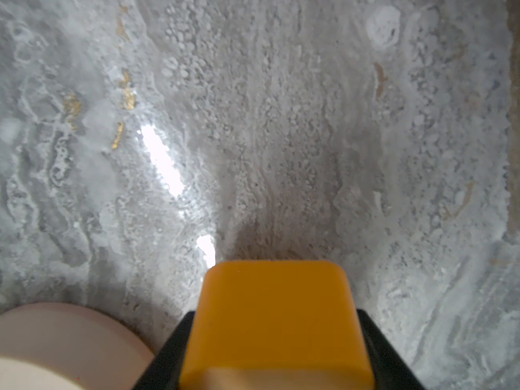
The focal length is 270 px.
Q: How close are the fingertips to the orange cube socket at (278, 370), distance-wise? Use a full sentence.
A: The orange cube socket lies roughly 0.034 meters from the fingertips.
